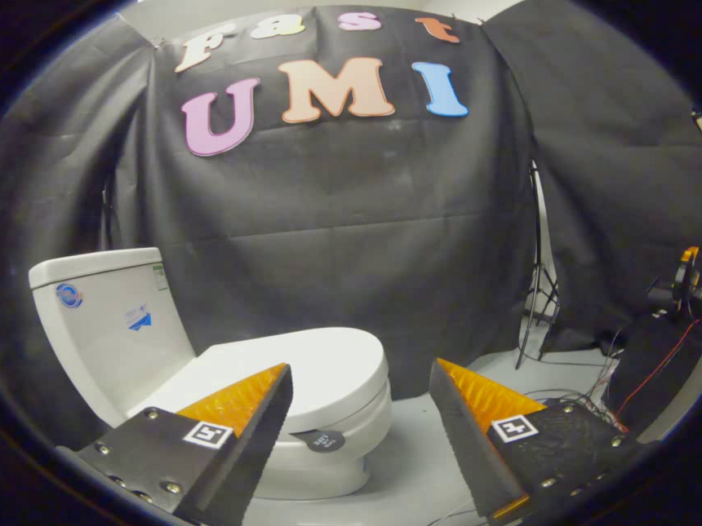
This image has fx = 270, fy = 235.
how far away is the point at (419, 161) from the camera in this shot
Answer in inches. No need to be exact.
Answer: roughly 31 inches
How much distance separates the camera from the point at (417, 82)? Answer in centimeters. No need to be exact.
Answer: roughly 74 centimeters
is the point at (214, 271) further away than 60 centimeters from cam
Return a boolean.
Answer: true
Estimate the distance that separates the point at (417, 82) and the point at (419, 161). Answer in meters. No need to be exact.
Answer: roughly 0.38 meters
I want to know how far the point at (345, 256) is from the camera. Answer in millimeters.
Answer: roughly 807 millimeters
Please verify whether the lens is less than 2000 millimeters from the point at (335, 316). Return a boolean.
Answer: true
